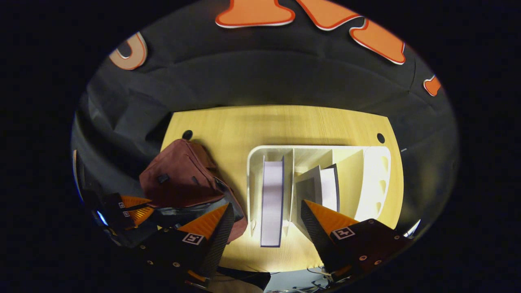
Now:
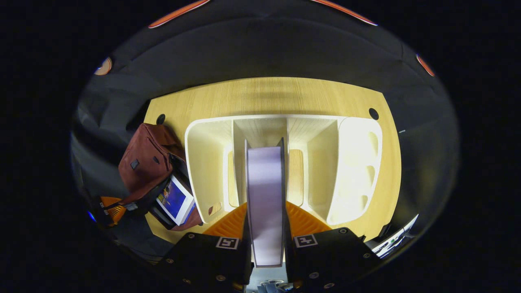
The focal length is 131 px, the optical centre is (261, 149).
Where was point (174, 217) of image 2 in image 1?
hidden
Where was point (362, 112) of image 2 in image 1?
[372, 138]
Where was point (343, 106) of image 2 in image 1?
[357, 133]
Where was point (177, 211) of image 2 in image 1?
hidden
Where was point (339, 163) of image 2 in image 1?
[362, 178]
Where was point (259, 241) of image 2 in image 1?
hidden
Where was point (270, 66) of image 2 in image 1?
[302, 97]
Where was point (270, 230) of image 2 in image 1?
hidden
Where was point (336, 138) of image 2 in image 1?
[359, 161]
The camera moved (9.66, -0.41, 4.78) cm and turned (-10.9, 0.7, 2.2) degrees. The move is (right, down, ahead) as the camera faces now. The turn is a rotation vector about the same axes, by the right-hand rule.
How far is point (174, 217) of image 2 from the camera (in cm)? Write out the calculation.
Same point in image 1: hidden, so can't triangulate
Depth by eye ≈ 28.0 cm
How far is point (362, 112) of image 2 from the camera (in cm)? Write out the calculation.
Same point in image 1: (372, 138)
Lens distortion: too large to triangulate
Depth by eye ≈ 34.3 cm
